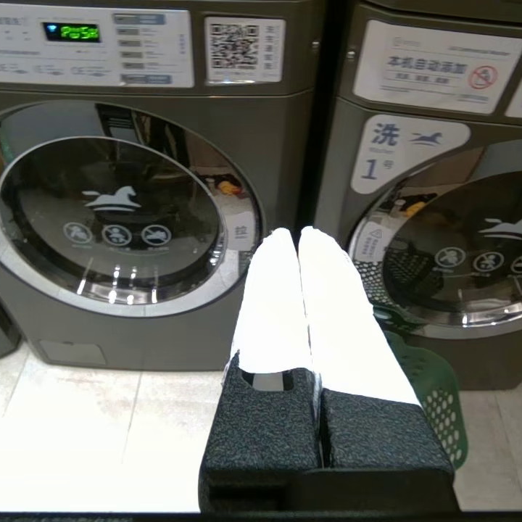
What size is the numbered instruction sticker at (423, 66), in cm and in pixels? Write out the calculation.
Real span ≈ 19.1 cm
Opposite edges: (361, 59), (509, 77)
Span in pixels = √((509 - 361)² + (77 - 59)²) = 149 px
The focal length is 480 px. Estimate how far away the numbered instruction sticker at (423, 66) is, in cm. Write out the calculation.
Depth = focal length × real span / span in pixels = 480 × 19.1 / 149 = 61.5 cm
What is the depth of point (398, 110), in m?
0.666
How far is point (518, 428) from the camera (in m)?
1.282
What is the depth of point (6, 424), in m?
1.218
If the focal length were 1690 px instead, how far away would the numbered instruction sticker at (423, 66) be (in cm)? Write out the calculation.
Depth = focal length × real span / span in pixels = 1690 × 19.1 / 149 = 216.6 cm
